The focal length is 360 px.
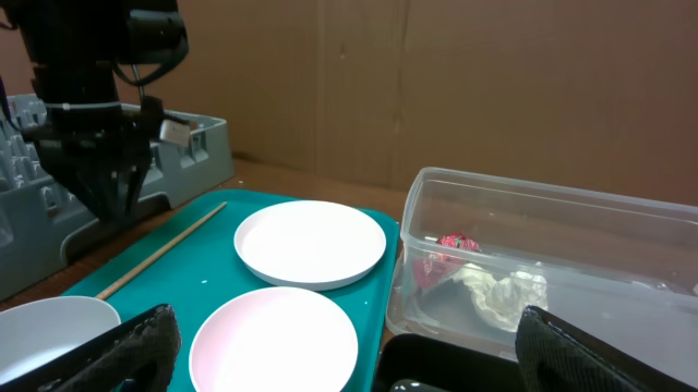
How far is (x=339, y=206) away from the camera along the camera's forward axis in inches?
19.60

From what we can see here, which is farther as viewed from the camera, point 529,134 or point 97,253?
point 529,134

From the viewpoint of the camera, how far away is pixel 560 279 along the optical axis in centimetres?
26.5

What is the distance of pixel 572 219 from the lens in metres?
0.409

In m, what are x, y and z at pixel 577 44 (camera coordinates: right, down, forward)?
(0.310, -0.202, 0.470)

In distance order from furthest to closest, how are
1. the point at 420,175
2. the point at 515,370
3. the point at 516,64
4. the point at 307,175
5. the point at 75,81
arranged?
the point at 307,175
the point at 516,64
the point at 420,175
the point at 75,81
the point at 515,370

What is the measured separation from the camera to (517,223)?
43.2 centimetres

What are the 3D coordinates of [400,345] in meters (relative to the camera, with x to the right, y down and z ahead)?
(0.046, 0.127, 0.295)

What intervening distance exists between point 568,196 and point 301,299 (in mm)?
320

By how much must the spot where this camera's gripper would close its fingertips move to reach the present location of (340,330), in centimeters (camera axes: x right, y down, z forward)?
(-0.4, 7.8, 19.9)

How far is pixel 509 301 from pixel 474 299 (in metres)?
0.027

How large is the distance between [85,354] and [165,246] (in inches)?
15.94

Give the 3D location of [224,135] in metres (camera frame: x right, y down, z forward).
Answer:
(-0.218, -0.106, 0.633)

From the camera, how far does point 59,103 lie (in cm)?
29.3

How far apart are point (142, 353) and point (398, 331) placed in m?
0.287

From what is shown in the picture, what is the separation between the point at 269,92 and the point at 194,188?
0.736 ft

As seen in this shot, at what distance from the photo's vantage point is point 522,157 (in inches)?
21.60

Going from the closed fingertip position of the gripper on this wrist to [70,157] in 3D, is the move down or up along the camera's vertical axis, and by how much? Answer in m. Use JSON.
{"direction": "up", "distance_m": 0.067}

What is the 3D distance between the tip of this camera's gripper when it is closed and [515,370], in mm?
229

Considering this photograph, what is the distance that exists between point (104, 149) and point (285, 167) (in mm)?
409

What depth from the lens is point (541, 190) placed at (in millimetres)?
409

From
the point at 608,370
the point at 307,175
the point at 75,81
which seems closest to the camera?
the point at 608,370

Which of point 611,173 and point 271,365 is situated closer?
point 271,365

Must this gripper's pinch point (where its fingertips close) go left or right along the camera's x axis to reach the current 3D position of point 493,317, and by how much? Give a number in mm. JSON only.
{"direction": "right", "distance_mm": 127}

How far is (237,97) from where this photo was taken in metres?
0.689

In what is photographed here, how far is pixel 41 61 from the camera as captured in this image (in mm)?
285

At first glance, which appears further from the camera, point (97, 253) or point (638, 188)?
point (638, 188)
